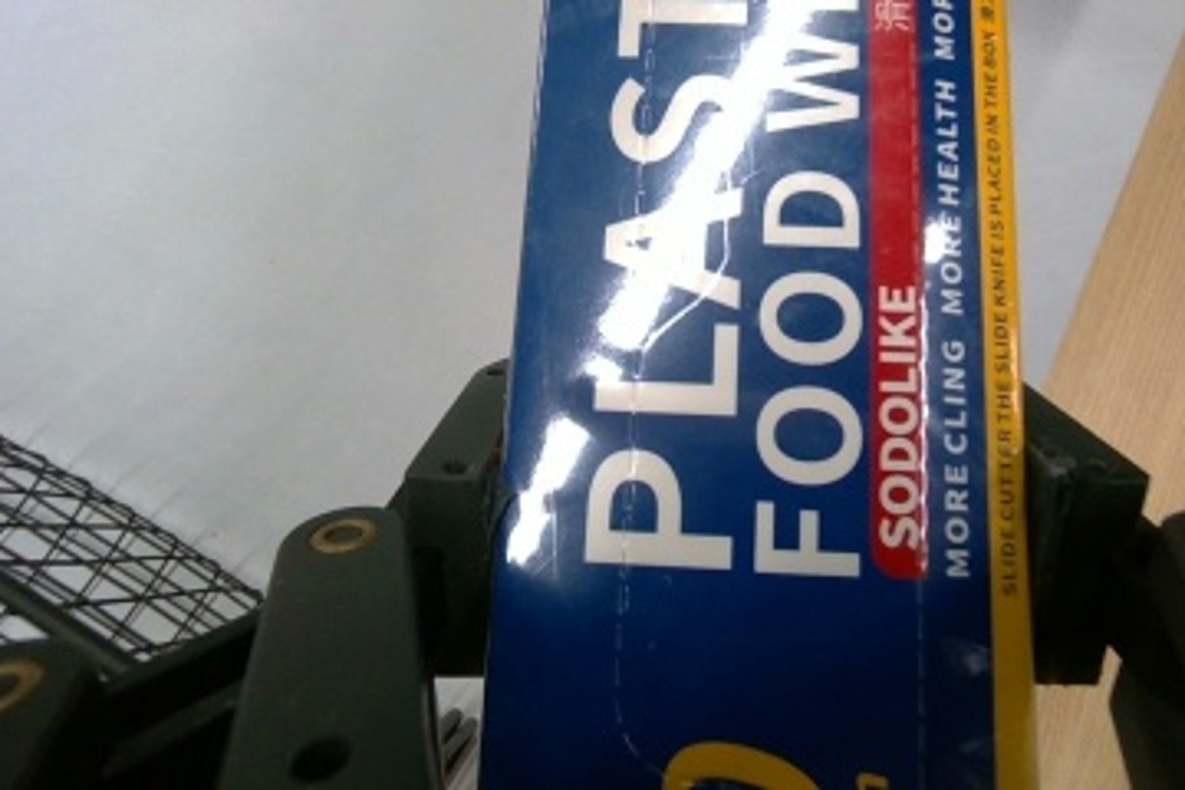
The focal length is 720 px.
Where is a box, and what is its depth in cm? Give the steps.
Position in the image: (758, 620)
Edges: (511, 395), (1018, 395)
Apparent span = 1018 - 511 = 507 px
Physical span ≈ 5.2 cm
Distance from the camera = focal length * physical span / apparent span = 720 * 5.2 / 507 = 7.4 cm
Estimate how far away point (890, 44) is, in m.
0.08
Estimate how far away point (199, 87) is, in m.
0.21
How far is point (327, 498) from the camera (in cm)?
19.2
